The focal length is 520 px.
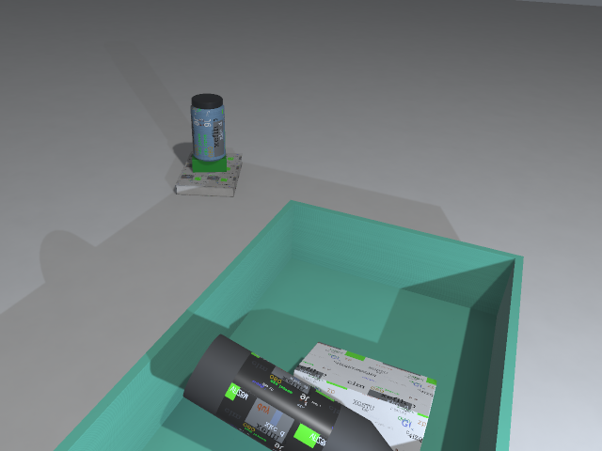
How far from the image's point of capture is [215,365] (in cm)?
52.9

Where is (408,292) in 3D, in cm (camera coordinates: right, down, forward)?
(18.9, 11.8, 91.1)

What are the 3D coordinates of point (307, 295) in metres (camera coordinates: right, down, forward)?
(0.010, 0.120, 0.890)

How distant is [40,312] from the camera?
0.825 meters

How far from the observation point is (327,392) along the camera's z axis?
60.9cm

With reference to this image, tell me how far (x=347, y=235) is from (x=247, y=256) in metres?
0.208

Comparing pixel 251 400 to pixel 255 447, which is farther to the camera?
pixel 255 447

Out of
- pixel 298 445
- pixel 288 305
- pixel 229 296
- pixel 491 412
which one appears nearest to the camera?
pixel 298 445

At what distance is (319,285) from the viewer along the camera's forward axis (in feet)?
3.006

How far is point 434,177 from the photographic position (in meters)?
1.331

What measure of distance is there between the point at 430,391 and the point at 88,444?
0.384 meters

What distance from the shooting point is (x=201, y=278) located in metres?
0.920

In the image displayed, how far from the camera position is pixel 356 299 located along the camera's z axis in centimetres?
88.8

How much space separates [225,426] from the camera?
65.8 centimetres

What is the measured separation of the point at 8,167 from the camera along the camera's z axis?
49.45 inches

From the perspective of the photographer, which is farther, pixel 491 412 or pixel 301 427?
pixel 491 412

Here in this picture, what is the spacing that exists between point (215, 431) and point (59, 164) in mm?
899

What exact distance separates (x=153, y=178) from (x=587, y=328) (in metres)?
0.958

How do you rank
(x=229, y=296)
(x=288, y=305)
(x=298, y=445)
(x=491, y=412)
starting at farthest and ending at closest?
1. (x=288, y=305)
2. (x=229, y=296)
3. (x=491, y=412)
4. (x=298, y=445)

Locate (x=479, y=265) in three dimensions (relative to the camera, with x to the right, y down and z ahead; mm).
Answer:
(288, 65, 838)

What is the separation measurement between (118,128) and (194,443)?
1108 mm

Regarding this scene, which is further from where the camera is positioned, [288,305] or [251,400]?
[288,305]

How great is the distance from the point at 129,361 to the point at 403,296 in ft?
1.501
